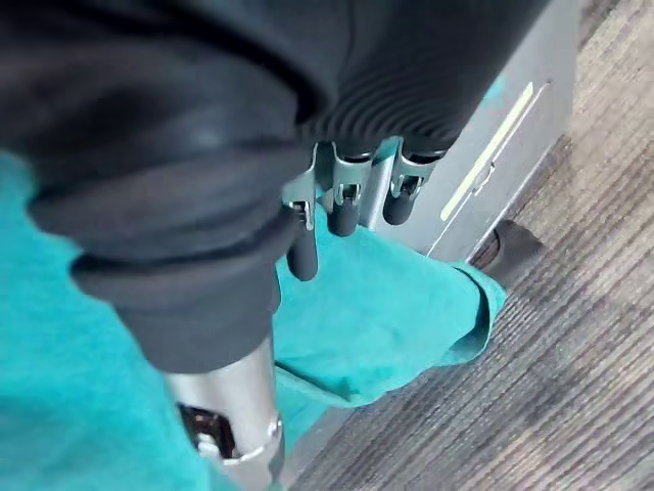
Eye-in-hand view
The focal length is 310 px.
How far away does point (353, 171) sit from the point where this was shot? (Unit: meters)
0.121 meters
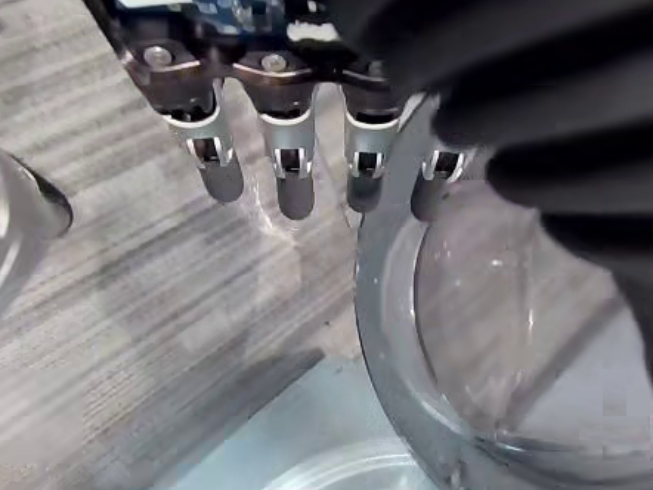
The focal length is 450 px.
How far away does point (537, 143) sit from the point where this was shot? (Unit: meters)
0.066 meters
